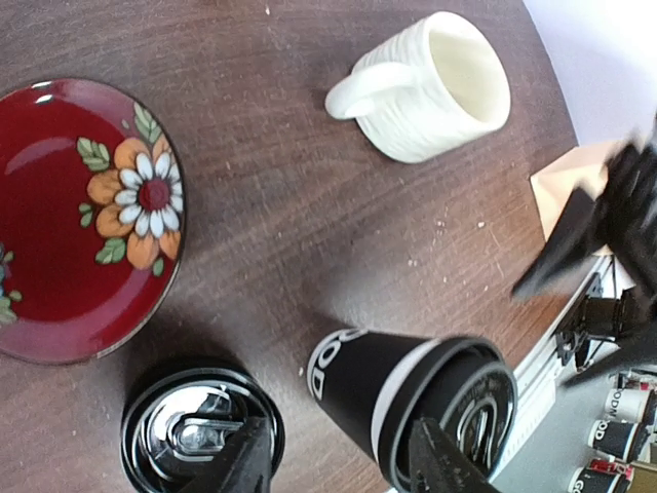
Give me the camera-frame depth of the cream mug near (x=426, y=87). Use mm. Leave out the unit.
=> 188
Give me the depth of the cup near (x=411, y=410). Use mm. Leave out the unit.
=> 134
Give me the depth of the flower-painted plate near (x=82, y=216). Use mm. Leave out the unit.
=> 154
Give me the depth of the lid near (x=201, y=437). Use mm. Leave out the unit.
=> 161
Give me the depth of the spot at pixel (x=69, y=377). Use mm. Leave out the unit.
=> 152
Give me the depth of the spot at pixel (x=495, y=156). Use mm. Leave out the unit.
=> 343
